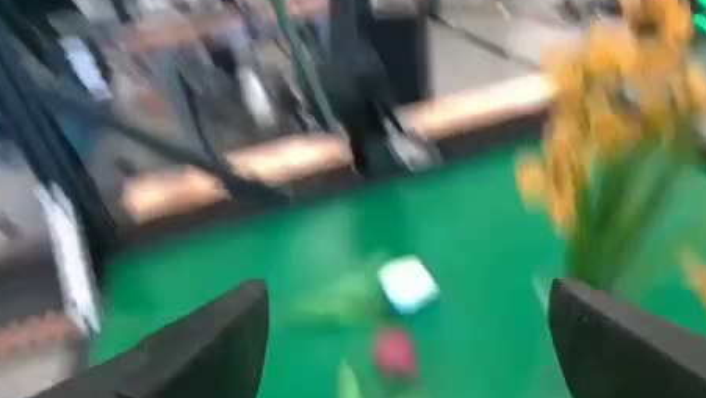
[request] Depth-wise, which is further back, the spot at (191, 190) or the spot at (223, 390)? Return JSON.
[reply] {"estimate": "spot at (191, 190)"}
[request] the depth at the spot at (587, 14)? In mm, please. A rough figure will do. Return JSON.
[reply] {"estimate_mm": 3697}
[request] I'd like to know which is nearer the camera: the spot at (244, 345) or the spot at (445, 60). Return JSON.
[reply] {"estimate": "spot at (244, 345)"}
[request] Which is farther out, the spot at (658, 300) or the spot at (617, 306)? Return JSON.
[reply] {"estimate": "spot at (658, 300)"}
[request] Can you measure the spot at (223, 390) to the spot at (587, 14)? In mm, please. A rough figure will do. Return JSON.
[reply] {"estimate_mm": 4233}
